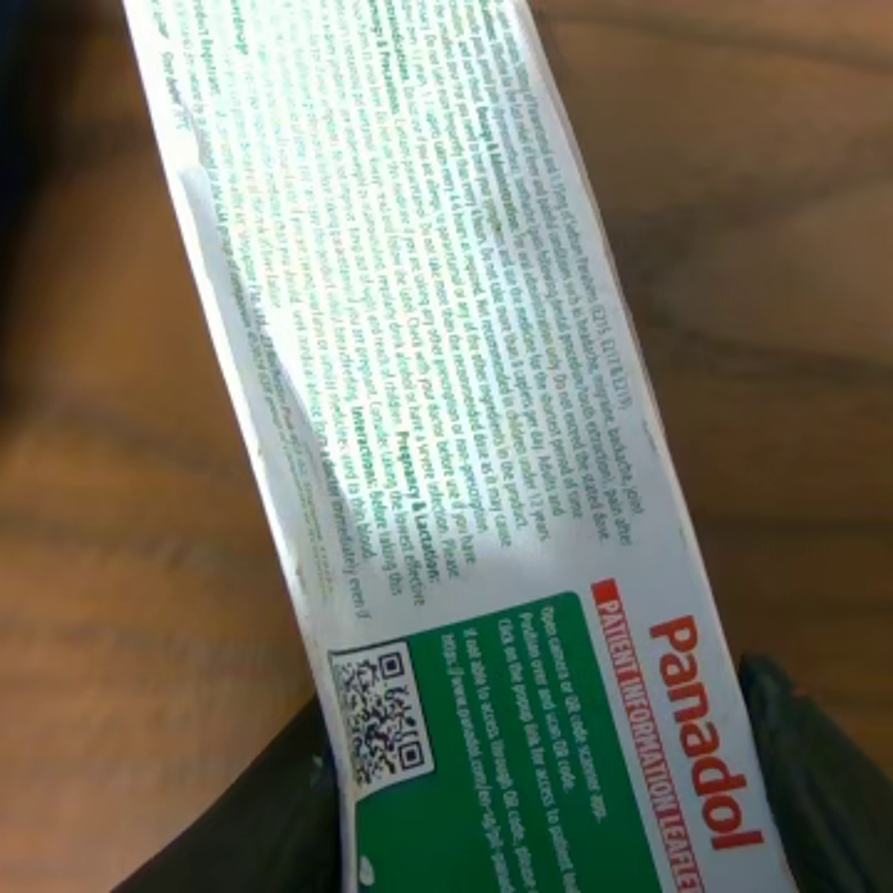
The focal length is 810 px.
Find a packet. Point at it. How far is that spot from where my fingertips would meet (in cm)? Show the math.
Where the fingertips would meet: pixel (539, 738), depth: about 9.5 cm
Packet: pixel (539, 730), depth: about 7.3 cm
Forward = object depth - fingertip depth = 7.3 - 9.5 = -2.2 cm
Right of the fingertips: about 0.0 cm
Down from the fingertips: about -0.9 cm
Total distance = sqrt(forward^2 + right^2 + down^2) = sqrt((-2.2)^2 + 0.0^2 + (-0.9)^2) = 2.4 cm
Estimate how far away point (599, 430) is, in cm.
7.9
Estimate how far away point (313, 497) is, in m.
0.077
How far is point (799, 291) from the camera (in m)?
0.123
